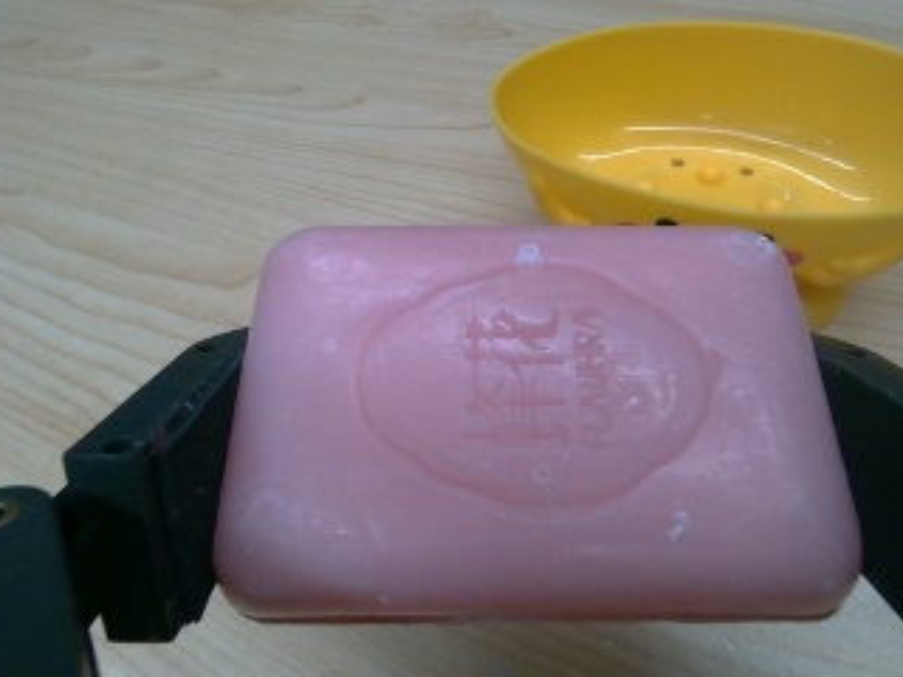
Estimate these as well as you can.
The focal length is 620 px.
Which horizontal direction does the pink soap bar take toward the yellow bowl at column 794, row 133 in this image, right or left? Format: JSON
Answer:
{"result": "right"}
Looking at this image, is the pink soap bar too wide for a gripper whose fingers open to 2.8 inches? Format: JSON
Answer:
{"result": false}
Benchmarked against the yellow bowl at column 794, row 133, is the pink soap bar farther or closer from the viewer's standpoint? Format: JSON
Answer:
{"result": "closer"}
To bring the yellow bowl at column 794, row 133 over to the pink soap bar, does the robot need to move it down or up in the image? Format: JSON
Answer:
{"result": "down"}
